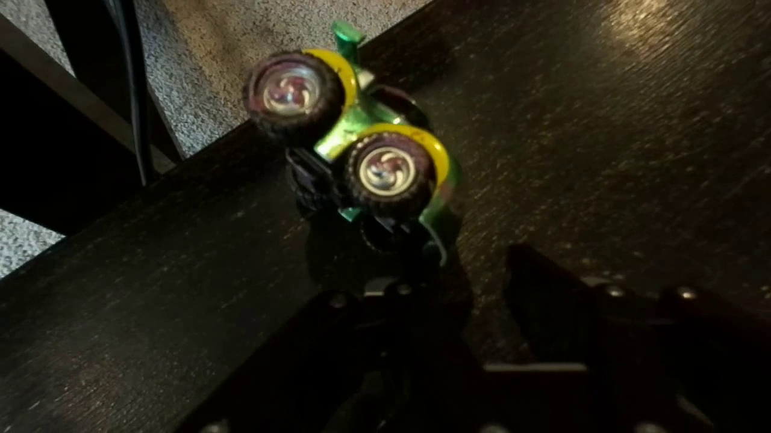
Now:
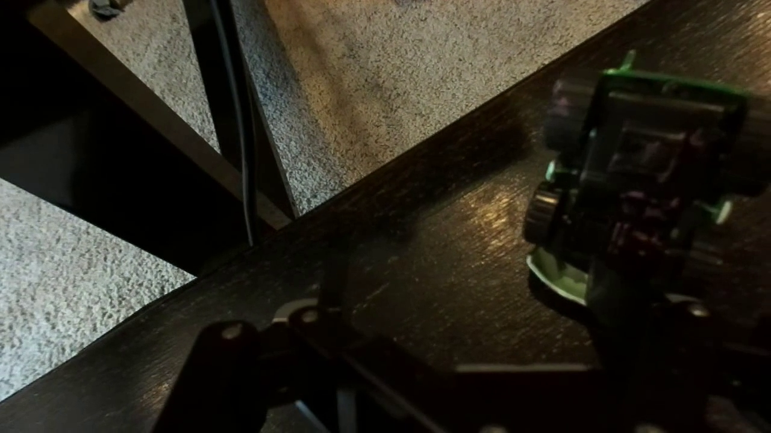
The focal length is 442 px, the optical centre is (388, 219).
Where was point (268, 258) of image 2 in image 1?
[180, 189]
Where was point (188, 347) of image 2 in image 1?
[90, 295]
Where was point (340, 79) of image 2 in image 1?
[223, 21]
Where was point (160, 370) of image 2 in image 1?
[56, 325]
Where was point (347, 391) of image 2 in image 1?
on the gripper
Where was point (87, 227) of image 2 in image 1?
out of view
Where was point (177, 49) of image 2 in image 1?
out of view
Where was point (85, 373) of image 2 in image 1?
out of view
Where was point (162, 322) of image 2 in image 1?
[52, 271]
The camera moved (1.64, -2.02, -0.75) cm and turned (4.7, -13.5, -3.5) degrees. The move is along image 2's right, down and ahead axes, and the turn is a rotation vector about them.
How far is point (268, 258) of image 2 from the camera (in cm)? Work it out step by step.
Match in image 1: (180, 189)
Lens distortion: small
Without the rotation = (180, 189) rotated by (-4.7, 13.5, 3.5) degrees = (298, 218)
Parallax in y = 218 - 258 = -40 px
Pixels from centre = 218 - 219 = -1 px
Depth = (focal length · move down - pixels from centre · move ahead) / parallax = (442 · (-2.02) - (-1) · (-0.75)) / (-40) = (-892.84 - 0.75) / (-40) = -893.59 / (-40) = 22.3 cm
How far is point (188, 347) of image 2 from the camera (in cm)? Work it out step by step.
Match in image 1: (90, 295)
Lens distortion: small
Without the rotation = (90, 295) rotated by (-4.7, 13.5, 3.5) degrees = (215, 308)
Parallax in y = 308 - 347 = -39 px
Pixels from centre = 308 - 219 = 89 px
Depth = (focal length · move down - pixels from centre · move ahead) / parallax = (442 · (-2.02) - 89 · (-0.75)) / (-39) = (-892.84 - (-66.75)) / (-39) = -826.09 / (-39) = 21.2 cm
